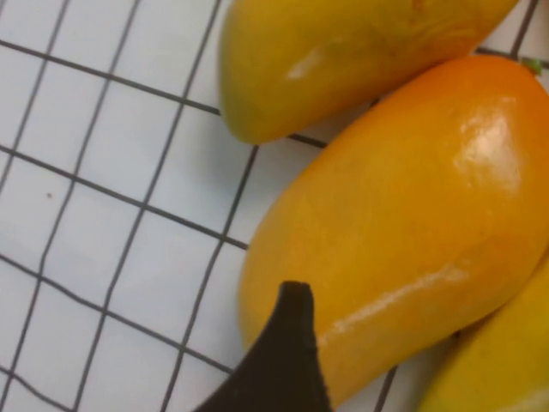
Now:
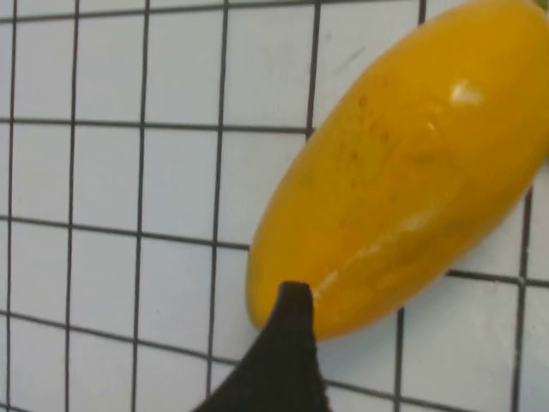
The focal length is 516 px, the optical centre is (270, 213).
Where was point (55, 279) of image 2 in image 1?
out of view
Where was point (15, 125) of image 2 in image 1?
out of view
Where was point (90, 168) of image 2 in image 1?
out of view
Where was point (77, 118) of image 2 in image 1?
out of view
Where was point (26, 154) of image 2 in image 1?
out of view
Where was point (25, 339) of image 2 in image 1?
out of view
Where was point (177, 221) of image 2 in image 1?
out of view
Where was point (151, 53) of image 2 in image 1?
out of view
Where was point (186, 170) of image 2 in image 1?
out of view
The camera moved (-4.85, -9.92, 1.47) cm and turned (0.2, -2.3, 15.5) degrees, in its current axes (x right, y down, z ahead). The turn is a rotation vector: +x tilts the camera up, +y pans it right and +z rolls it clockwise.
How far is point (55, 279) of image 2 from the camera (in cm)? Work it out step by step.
Same point in image 1: out of view, so can't triangulate
Depth by eye ≈ 25.3 cm
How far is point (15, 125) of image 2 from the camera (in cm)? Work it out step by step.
Same point in image 1: out of view, so can't triangulate
Depth by eye ≈ 25.7 cm
